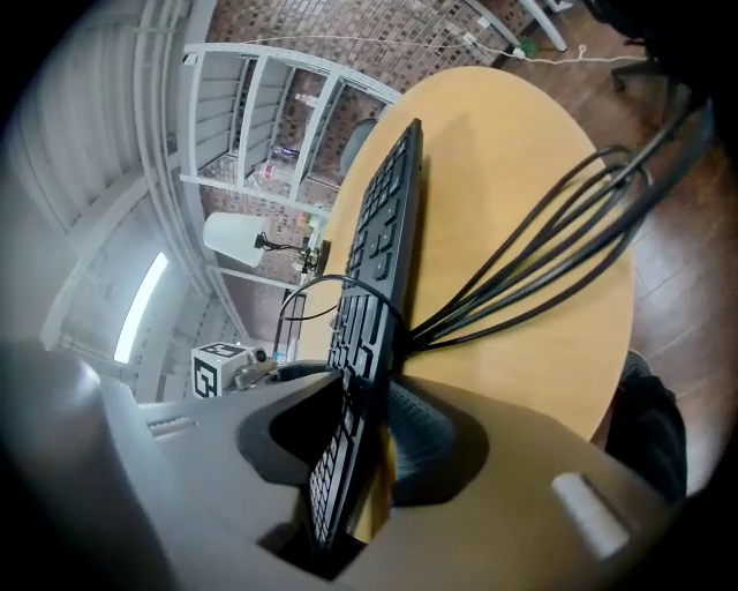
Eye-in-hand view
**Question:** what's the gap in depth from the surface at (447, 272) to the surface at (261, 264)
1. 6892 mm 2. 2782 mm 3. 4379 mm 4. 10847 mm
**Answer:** 2. 2782 mm

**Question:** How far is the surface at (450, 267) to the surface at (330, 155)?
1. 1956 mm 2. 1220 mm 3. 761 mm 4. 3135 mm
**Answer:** 1. 1956 mm

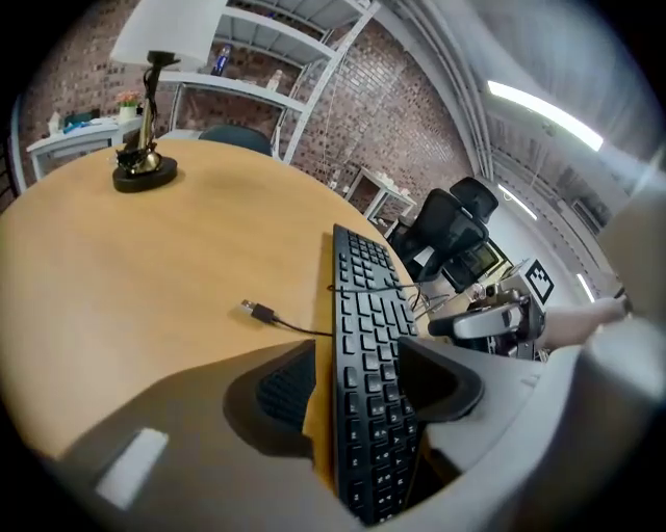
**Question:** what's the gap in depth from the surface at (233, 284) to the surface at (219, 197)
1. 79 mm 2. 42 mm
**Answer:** 1. 79 mm

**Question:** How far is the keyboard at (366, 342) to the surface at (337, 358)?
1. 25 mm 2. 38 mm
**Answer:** 2. 38 mm

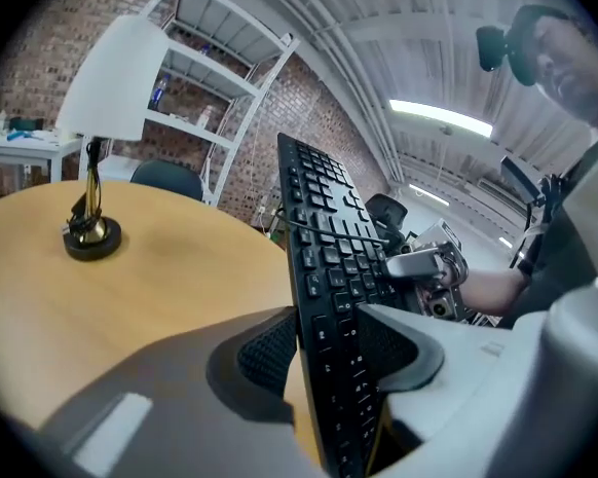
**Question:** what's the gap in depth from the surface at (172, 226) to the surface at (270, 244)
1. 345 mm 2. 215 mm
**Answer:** 2. 215 mm

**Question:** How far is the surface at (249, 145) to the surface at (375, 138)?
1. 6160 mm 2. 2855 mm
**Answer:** 2. 2855 mm

